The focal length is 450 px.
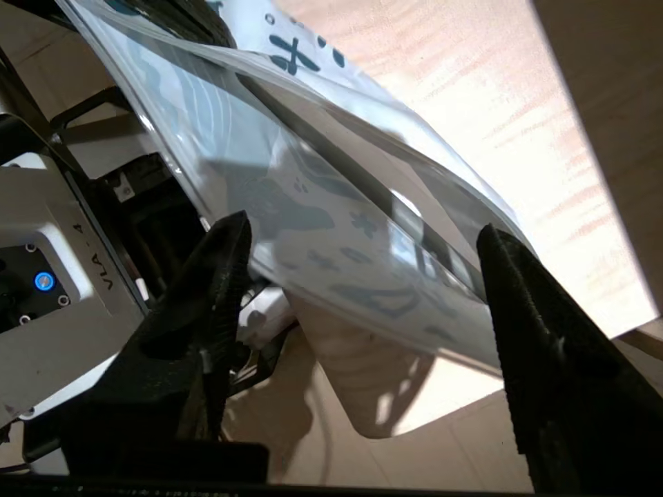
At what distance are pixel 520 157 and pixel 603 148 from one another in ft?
0.164

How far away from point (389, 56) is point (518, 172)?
0.103m

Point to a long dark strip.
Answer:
(360, 182)

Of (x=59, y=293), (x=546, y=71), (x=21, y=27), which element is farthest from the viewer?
(x=21, y=27)

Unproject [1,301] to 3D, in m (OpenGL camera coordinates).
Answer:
(-0.285, -0.046, -0.381)

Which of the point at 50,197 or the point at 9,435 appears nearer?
the point at 50,197

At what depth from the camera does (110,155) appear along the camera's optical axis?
0.776 metres

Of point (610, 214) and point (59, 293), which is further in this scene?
point (59, 293)

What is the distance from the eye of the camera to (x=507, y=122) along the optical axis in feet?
0.867

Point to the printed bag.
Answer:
(326, 228)

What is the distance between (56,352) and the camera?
267 millimetres

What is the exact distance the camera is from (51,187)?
35.8cm

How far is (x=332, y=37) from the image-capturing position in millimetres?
258

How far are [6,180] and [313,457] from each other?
1.006 meters

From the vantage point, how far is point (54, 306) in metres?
0.393

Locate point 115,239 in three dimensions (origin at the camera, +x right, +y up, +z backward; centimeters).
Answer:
(-20.2, 0.8, -41.6)

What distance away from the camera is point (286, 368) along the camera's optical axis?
107.0 centimetres

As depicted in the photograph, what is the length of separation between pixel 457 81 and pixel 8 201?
299 mm

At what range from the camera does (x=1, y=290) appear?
389 millimetres
